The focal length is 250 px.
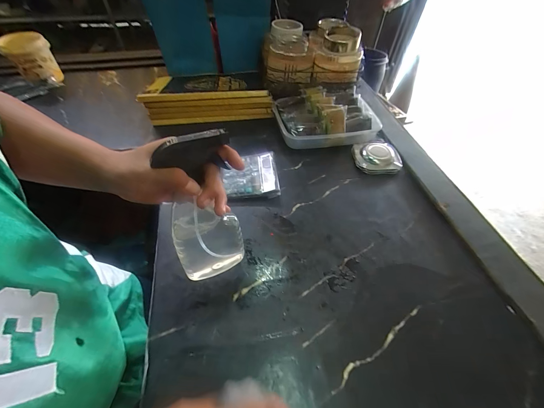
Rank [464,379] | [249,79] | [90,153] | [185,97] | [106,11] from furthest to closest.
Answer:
[106,11] > [249,79] > [185,97] > [464,379] > [90,153]

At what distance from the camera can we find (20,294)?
204 mm

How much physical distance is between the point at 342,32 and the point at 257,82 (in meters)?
0.28

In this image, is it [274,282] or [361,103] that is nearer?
[274,282]

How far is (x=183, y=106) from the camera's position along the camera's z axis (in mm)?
692

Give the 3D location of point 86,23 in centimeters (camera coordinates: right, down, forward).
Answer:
(-146.6, -143.0, 196.5)

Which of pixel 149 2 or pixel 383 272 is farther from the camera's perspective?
pixel 149 2

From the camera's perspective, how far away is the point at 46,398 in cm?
21.1

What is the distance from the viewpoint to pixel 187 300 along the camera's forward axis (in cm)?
40.8

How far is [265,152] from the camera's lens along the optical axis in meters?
0.61

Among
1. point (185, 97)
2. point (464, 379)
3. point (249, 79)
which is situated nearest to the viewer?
point (464, 379)

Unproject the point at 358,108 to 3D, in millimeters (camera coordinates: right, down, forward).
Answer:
(243, -270, 699)

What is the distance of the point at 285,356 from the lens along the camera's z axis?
37.1cm

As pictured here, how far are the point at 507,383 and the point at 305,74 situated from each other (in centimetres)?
75.2

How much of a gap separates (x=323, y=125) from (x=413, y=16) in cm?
217.1

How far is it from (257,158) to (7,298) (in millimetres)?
485

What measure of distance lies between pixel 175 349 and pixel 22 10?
2.49 m

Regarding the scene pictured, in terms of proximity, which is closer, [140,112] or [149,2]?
[149,2]

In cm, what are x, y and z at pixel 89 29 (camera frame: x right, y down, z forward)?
(-147.8, -141.1, 201.5)

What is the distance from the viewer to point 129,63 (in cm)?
93.1

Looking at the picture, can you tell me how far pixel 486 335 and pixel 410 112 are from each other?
8.357ft

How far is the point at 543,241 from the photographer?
5.365ft

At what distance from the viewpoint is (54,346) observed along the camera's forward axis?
235 mm
